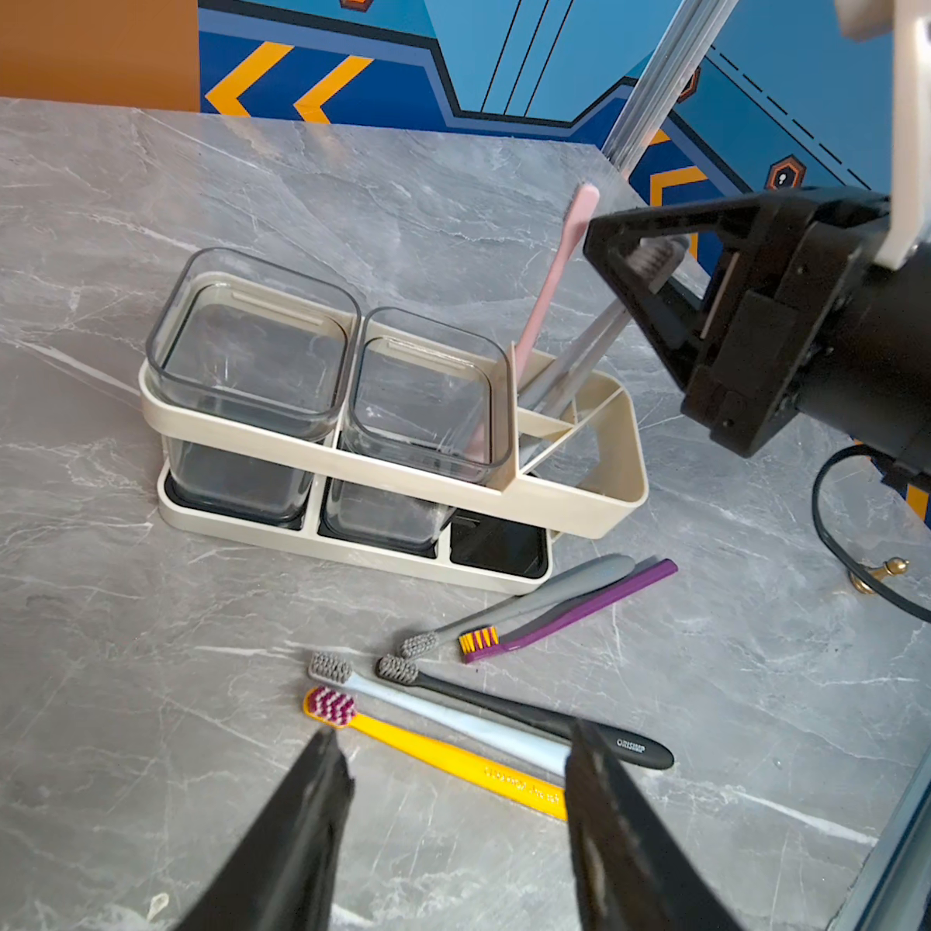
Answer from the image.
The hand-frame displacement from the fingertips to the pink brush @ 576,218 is 5.1 cm to the right, 7.2 cm up and 18.6 cm forward.
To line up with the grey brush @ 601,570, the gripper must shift right.
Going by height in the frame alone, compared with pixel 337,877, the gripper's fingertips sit higher.
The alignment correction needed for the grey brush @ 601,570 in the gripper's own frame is 9.7 cm to the right and 13.8 cm down.
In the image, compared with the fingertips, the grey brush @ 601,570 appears higher.
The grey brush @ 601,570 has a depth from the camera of 35.6 cm.
